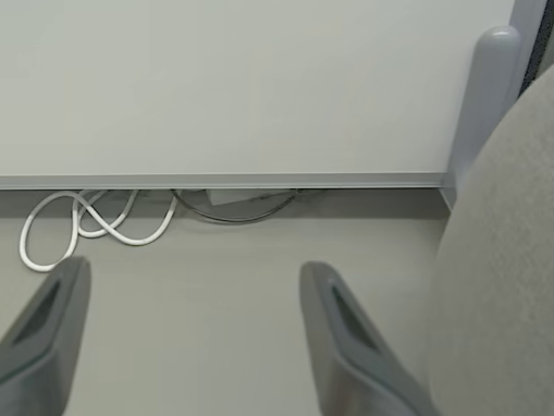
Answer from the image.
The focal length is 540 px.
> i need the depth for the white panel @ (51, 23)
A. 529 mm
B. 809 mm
A
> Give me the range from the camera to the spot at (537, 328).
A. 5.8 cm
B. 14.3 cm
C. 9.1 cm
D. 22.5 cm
D
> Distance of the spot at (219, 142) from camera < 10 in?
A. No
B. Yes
A
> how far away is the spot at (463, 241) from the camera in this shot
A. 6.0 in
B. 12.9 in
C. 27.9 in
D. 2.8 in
B
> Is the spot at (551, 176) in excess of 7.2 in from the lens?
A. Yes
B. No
A
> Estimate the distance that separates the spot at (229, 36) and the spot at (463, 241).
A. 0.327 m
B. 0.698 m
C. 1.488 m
A
